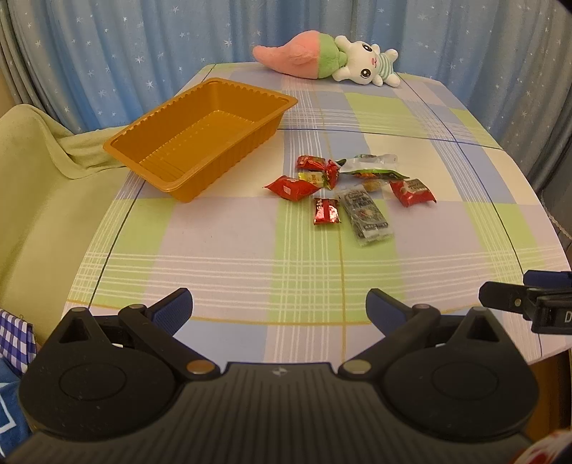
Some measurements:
[request] What is the distance between the camera and point (153, 221)? In inches, please.
[reply] I'd estimate 13.5 in.
[request] What is the distance between the camera and point (107, 280)? In inches, please.
[reply] The camera is 11.2 in from point (107, 280).
[request] If you measured straight from point (153, 221) to point (208, 127) with a ruler, what would you get? In inches, please.
[reply] Around 9.1 in, point to point.
[request] Find the distance between point (217, 245) and the camera. In inches, please.
[reply] Roughly 12.5 in from the viewpoint.
[request] depth check: point (366, 346) beyond point (208, 127)?
[reply] no
[request] Which has the larger distance to the camera, point (157, 122) or point (291, 53)?
[reply] I think point (291, 53).
